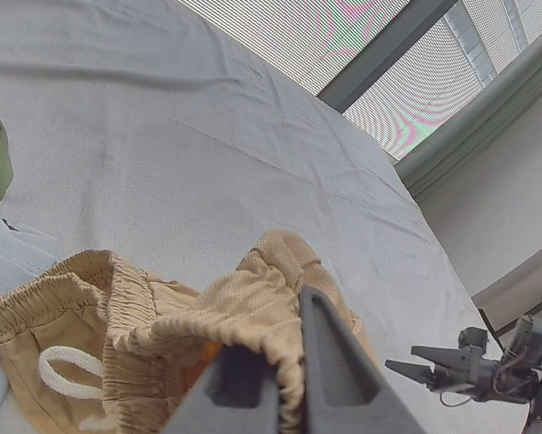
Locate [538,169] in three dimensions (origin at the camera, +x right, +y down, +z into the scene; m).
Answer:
(1.669, -0.189, 1.483)

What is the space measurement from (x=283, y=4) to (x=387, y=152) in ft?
3.670

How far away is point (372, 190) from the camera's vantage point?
97.4cm

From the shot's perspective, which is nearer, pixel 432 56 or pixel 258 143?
pixel 258 143

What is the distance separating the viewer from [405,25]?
1131 mm

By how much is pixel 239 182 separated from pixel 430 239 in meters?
0.951

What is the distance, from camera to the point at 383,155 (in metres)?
1.496

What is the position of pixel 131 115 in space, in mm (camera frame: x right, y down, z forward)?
(-209, -139, 404)

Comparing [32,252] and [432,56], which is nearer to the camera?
[32,252]

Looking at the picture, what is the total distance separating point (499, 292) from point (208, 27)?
2479 millimetres

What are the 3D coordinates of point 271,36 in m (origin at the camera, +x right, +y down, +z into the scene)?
(-0.001, -0.759, 1.126)

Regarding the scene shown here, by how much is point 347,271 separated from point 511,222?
1.665 m

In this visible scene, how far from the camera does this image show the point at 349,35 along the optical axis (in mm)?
1202

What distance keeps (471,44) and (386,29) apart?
1.715ft

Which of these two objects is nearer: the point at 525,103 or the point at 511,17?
the point at 511,17

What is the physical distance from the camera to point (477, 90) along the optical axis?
149.1 cm

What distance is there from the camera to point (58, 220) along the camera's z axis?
265mm

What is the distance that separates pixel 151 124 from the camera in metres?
0.426

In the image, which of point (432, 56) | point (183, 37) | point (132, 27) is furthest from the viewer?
point (432, 56)

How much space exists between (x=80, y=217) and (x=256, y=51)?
1.149 meters

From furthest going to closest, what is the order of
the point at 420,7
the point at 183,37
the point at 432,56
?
the point at 432,56, the point at 420,7, the point at 183,37

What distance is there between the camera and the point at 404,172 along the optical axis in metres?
1.774

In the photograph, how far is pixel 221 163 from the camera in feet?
1.641
